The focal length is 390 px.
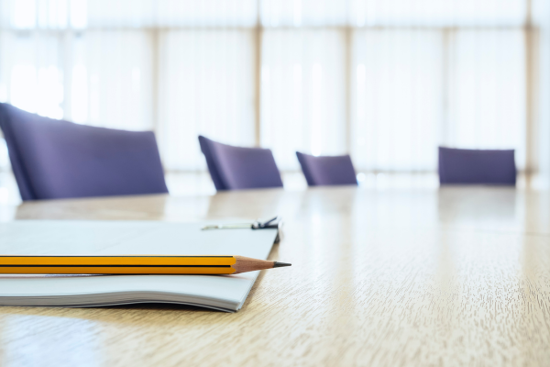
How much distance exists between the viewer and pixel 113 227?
0.34 meters

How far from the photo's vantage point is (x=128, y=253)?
0.74 feet

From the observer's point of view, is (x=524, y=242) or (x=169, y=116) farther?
(x=169, y=116)

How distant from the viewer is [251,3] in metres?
3.54

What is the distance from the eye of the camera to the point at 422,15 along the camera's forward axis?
11.6ft

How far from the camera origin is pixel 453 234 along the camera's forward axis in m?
0.36

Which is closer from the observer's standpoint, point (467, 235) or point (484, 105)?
point (467, 235)

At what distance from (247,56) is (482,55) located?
2.09m

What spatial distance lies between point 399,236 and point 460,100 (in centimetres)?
362

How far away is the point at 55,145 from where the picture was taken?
806mm

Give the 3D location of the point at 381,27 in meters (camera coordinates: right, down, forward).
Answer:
(0.96, -1.40, 3.55)

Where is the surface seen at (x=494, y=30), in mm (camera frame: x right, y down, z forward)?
(1959, -1362, 3516)

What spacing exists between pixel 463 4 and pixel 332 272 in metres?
4.06

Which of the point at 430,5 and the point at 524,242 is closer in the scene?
the point at 524,242

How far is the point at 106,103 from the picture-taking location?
3.52 meters

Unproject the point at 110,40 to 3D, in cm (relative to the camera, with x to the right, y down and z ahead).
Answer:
(-148, -128, 353)

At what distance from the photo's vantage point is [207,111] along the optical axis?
3553mm

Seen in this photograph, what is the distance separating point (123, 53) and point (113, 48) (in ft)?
0.32

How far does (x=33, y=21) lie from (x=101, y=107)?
3.27 ft

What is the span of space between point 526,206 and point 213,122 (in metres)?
3.11

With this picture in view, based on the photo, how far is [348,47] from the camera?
3.54 m
